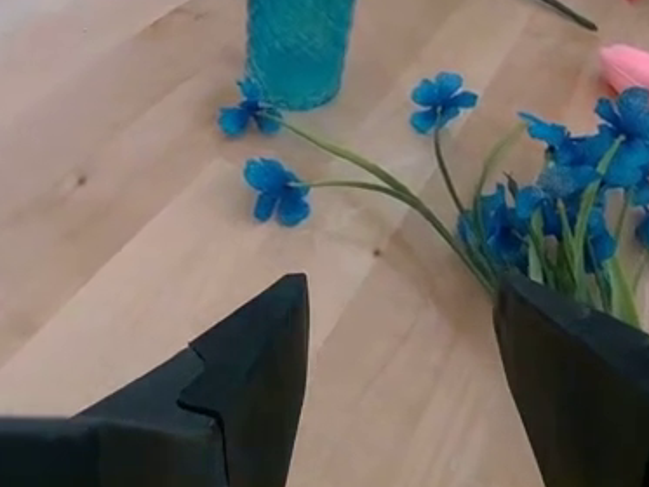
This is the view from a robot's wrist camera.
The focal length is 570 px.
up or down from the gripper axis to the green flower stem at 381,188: Down.
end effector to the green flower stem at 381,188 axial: 6.8 inches.
